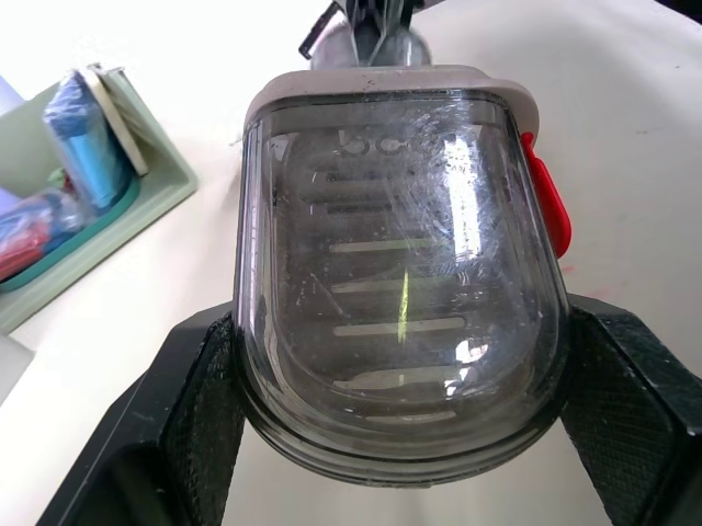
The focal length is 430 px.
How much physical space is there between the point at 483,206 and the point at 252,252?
0.047 meters

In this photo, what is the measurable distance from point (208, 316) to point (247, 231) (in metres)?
0.019

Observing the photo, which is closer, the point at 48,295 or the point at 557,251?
the point at 557,251

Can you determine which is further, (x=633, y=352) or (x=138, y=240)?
(x=138, y=240)

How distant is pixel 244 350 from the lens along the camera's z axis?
7.8cm

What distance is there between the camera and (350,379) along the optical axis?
0.244 ft

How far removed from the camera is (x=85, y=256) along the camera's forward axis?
1.464 feet

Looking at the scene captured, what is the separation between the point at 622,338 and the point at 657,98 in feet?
0.804

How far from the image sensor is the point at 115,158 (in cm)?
45.6

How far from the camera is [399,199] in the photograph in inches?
3.49

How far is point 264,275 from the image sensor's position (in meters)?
0.083

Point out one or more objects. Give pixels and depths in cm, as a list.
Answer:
- case [400,275]: 8.3 cm

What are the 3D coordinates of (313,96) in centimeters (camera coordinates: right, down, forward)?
(-0.9, -3.8, 9.7)

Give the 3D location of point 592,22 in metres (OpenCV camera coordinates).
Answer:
(0.188, -0.191, 0.333)

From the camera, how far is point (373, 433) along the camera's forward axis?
71 millimetres

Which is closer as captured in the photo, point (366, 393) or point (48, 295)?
point (366, 393)

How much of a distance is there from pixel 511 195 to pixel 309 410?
0.191ft

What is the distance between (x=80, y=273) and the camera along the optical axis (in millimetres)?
444
